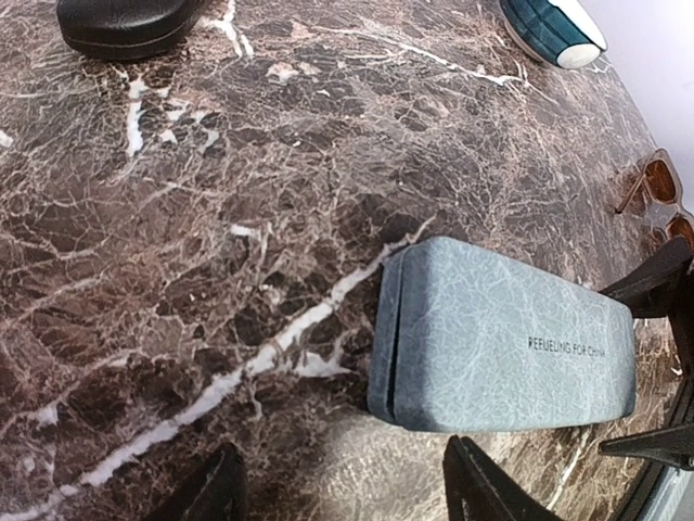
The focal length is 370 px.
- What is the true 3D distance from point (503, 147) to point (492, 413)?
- Somewhere around 167 mm.
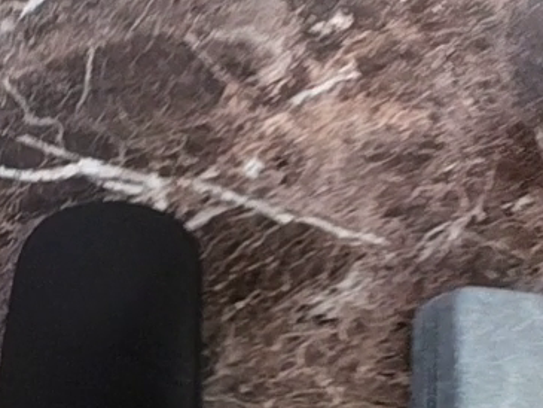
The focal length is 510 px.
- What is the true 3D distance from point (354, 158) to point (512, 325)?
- Somewhere around 97 mm.
